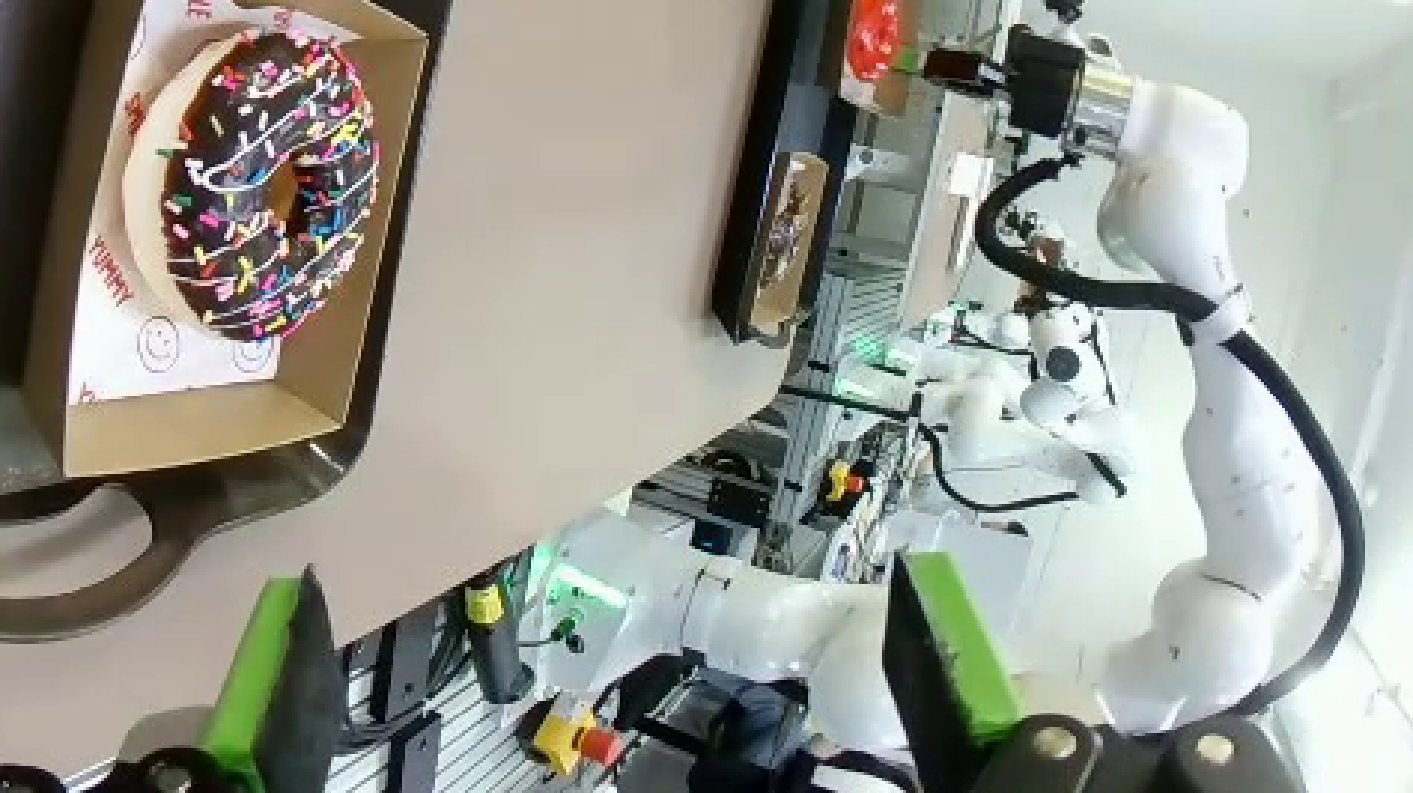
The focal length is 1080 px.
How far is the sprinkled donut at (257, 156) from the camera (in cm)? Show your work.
Real size ≈ 9.0 cm
Edges: (212, 333), (287, 32)
Apparent size = √((287 - 212)² + (333 - 32)²) = 310 px
Distance = focal length × real size / apparent size = 1080 × 9.0 / 310 = 31.4 cm
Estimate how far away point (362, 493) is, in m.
0.453
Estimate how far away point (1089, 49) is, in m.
0.905
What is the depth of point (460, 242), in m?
0.483
